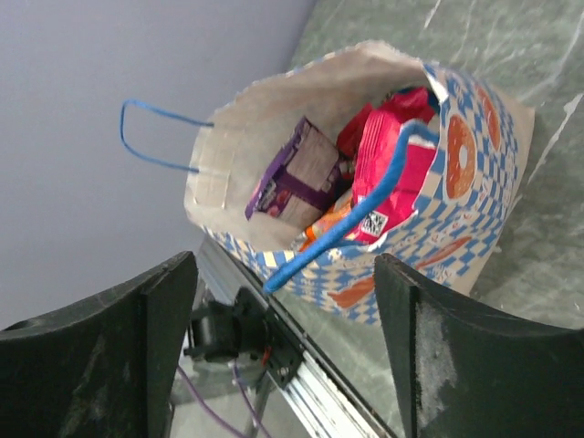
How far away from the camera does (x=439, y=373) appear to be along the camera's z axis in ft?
0.26

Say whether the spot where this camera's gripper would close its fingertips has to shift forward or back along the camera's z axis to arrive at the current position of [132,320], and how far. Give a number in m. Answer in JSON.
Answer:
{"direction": "back", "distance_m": 0.058}

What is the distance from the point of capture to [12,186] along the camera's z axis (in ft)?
1.87

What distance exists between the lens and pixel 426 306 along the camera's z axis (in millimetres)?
89

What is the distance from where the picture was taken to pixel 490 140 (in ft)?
0.75

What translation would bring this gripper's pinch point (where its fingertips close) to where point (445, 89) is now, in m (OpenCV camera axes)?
(0.078, -0.081, 0.032)

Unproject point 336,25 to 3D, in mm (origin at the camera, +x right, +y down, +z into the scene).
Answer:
(67, -341, 636)

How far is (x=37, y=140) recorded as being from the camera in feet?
1.85

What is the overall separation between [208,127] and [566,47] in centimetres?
39.6

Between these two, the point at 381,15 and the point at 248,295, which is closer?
the point at 381,15

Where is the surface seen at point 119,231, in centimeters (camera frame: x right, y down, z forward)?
(-35.5, 2.9, 70.4)

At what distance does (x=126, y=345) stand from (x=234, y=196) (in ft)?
1.28

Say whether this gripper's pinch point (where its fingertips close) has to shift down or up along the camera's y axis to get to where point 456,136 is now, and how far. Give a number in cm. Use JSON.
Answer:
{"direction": "up", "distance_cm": 5.9}

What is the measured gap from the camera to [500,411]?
6.1 centimetres

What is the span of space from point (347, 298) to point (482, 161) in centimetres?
13.8

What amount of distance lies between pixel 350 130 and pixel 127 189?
1.515ft

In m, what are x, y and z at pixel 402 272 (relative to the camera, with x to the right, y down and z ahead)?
(0.034, 0.018, 0.116)

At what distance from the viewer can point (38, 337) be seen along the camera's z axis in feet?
0.20

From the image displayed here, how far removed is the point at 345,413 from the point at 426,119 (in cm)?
41.4

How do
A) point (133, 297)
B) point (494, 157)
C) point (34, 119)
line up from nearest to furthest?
point (133, 297) < point (494, 157) < point (34, 119)

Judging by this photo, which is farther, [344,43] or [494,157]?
[344,43]

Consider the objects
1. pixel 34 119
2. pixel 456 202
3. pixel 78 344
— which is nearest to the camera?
pixel 78 344

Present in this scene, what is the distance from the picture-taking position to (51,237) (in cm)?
63.6

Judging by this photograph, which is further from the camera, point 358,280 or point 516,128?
point 516,128

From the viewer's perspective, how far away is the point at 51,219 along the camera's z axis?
0.62 metres

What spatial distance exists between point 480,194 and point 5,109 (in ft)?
2.11

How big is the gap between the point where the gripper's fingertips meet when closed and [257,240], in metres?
0.30
